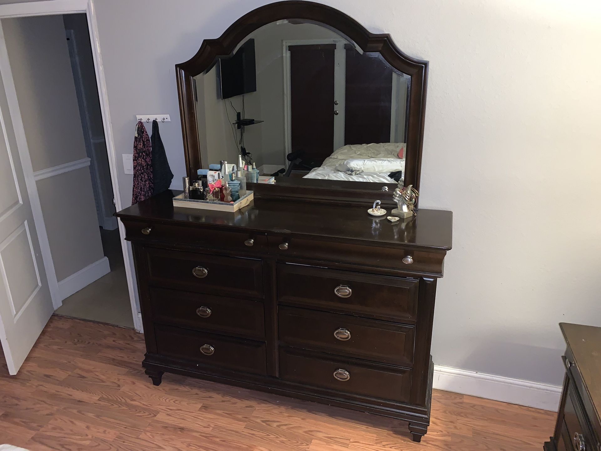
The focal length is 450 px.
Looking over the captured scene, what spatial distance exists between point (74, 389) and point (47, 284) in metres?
1.02

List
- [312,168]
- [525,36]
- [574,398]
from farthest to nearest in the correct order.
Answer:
[312,168] > [525,36] > [574,398]

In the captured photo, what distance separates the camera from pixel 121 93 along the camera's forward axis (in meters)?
2.61

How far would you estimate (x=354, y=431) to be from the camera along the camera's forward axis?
221cm

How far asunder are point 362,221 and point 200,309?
93 centimetres

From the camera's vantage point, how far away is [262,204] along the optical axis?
232 centimetres

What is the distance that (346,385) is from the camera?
2.16 metres

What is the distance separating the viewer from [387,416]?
84.4 inches

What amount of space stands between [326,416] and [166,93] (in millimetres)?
1929

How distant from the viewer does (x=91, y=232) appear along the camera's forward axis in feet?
12.1

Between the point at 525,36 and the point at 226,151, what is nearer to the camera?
the point at 525,36

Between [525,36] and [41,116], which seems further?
[41,116]

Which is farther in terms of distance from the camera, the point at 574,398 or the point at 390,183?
the point at 390,183

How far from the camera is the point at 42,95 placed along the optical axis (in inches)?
124

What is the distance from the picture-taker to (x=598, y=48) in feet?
6.08

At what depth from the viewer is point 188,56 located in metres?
2.40

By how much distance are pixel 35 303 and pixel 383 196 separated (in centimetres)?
239

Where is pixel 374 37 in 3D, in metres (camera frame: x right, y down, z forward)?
(0.33, -0.84, 2.01)

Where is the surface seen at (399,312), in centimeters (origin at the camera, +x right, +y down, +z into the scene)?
(43, 38, 196)

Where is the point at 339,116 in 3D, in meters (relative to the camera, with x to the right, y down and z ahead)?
(0.19, -0.53, 2.21)

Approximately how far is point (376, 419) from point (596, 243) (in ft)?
4.39

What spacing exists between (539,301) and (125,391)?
223cm

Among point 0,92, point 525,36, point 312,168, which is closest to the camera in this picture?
point 525,36
